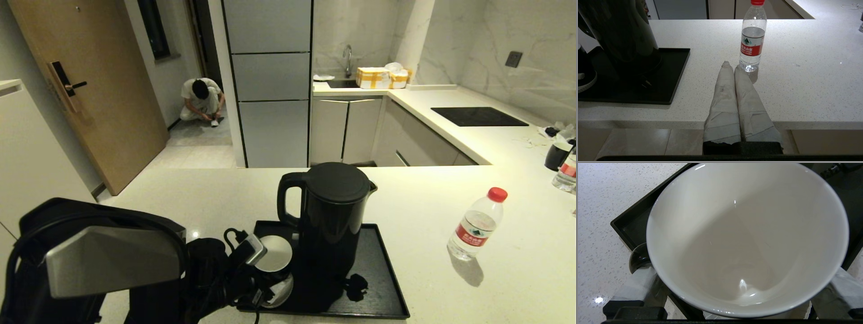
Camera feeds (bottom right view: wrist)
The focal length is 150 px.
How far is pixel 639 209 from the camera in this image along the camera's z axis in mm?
225

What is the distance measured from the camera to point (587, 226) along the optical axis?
244 millimetres

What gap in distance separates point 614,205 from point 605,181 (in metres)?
0.080

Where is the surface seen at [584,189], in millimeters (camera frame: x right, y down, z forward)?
(-273, -113, 290)

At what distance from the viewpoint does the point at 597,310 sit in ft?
0.586

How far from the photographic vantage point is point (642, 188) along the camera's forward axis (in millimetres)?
267

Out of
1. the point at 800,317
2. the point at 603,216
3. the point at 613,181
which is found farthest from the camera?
the point at 613,181

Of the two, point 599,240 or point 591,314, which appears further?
point 599,240

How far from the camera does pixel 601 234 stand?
9.12 inches

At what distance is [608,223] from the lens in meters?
0.240

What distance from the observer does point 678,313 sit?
0.163m

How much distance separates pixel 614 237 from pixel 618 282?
7.9 centimetres

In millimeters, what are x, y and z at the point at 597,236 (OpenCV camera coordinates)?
(-198, -15, 232)

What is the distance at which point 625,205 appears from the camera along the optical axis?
254 mm

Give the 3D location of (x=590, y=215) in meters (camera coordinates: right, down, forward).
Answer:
(-0.231, -0.052, 0.255)

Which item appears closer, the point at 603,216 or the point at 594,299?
the point at 594,299

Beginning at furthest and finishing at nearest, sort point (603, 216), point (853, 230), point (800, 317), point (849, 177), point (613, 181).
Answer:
point (613, 181), point (603, 216), point (849, 177), point (853, 230), point (800, 317)

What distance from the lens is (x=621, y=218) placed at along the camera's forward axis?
0.701ft

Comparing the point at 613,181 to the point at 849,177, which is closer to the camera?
the point at 849,177

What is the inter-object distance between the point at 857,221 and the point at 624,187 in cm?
37.4

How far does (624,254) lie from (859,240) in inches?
11.81

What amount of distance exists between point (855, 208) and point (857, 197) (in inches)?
0.71

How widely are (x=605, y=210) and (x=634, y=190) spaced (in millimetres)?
60
